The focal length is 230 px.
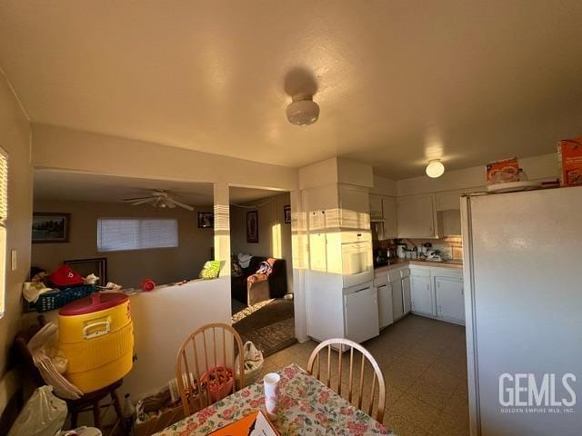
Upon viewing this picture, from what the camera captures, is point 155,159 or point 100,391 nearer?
point 100,391

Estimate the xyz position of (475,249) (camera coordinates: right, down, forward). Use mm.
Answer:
(1149, 196, 1433)

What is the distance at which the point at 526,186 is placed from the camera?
1.34 metres

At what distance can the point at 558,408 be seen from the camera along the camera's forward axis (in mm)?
1176

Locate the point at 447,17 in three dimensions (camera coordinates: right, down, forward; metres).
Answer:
(0.63, -0.80, 0.92)

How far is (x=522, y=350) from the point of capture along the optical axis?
1275mm

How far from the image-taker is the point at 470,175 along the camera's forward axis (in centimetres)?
342

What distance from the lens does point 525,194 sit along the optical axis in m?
1.27

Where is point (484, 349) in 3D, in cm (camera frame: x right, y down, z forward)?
(118, 80, 140)

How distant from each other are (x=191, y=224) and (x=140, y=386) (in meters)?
4.54

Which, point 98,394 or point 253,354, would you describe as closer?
point 98,394

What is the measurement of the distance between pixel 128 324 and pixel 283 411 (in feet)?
4.13

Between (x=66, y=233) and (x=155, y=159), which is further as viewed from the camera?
(x=66, y=233)

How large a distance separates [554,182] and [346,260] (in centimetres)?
184

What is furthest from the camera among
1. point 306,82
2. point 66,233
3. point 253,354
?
point 66,233

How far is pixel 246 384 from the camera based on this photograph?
80.1 inches

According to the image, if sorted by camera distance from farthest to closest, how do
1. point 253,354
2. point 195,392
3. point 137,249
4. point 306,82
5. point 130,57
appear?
point 137,249, point 253,354, point 195,392, point 306,82, point 130,57

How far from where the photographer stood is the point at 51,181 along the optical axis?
3.03 meters

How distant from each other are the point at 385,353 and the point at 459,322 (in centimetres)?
148

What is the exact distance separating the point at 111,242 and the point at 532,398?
641cm

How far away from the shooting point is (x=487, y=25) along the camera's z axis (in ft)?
3.15

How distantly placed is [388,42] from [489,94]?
0.95 m

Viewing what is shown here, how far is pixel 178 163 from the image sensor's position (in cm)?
221
